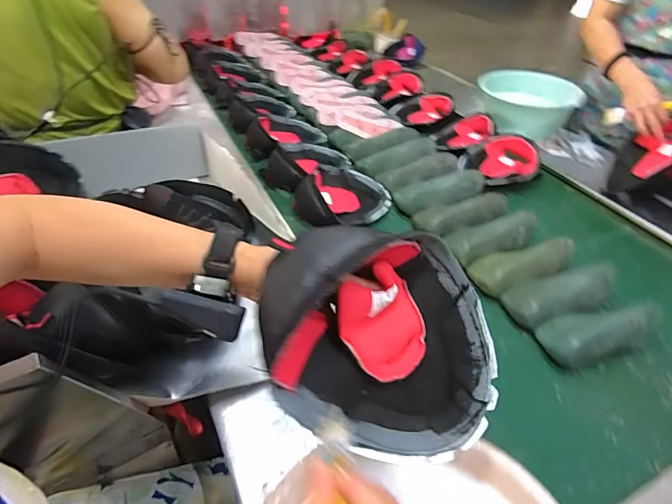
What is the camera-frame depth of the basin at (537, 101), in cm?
137.1
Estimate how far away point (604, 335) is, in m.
0.695
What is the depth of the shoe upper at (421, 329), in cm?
38.6
